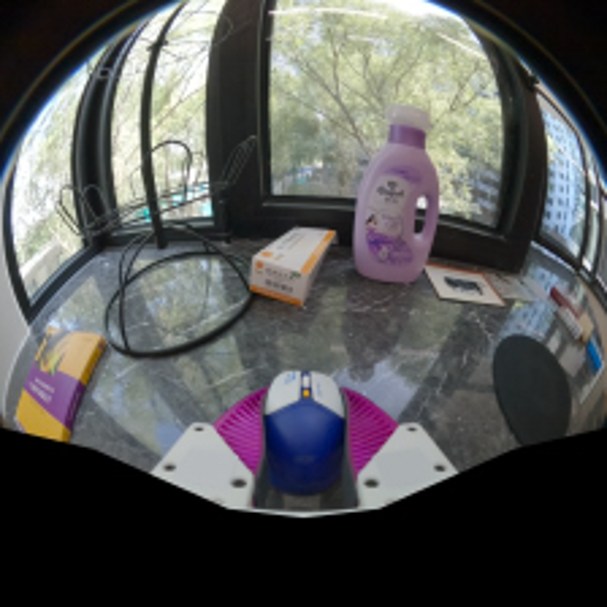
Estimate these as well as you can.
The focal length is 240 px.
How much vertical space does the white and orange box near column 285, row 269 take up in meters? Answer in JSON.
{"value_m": 0.058}
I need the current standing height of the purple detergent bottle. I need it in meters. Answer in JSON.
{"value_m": 0.257}
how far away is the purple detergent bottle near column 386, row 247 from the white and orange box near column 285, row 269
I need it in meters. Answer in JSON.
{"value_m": 0.149}
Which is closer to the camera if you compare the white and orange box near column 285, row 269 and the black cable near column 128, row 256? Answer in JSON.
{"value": "white and orange box"}
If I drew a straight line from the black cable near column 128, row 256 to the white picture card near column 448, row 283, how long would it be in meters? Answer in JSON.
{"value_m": 0.693}
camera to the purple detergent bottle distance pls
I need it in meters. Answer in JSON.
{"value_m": 0.319}
